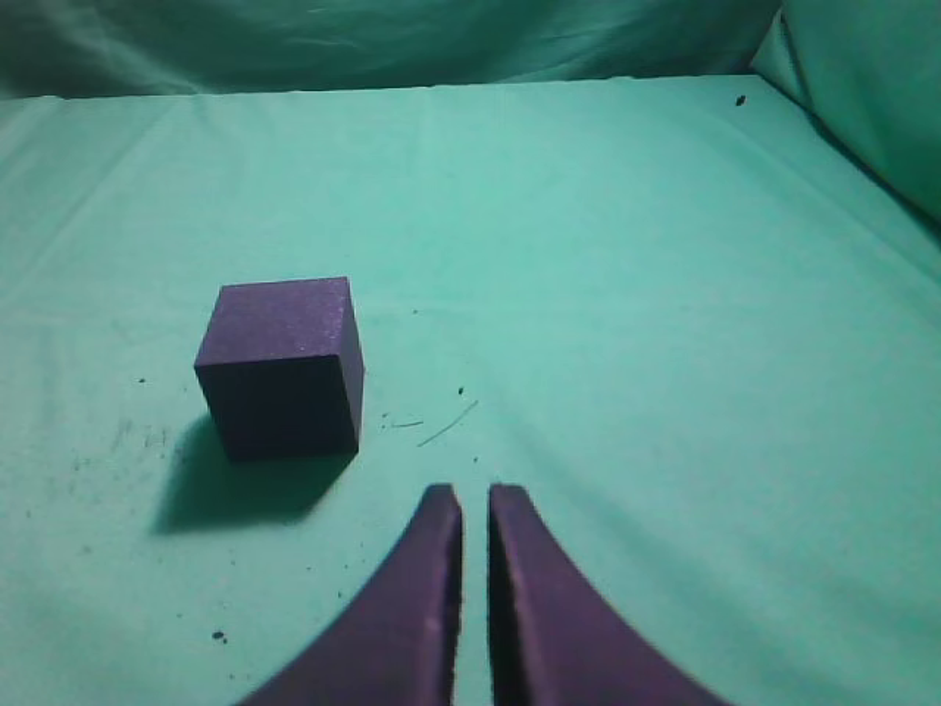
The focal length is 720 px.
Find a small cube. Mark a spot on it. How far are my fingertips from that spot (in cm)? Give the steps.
Where the fingertips would meet: pixel (466, 477), depth ~ 12.1 cm
Small cube: pixel (280, 361), depth ~ 27.7 cm
Forward = object depth - fingertip depth = 27.7 - 12.1 = 15.6 cm
Right of the fingertips ~ -7.3 cm
Down from the fingertips ~ -1.2 cm
Total distance = sqrt(forward**2 + right**2 + down**2) = sqrt(15.6**2 + (-7.3)**2 + (-1.2)**2) = 17.3 cm
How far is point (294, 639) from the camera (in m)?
0.243
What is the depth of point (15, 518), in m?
0.288
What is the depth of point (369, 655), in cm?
7.0
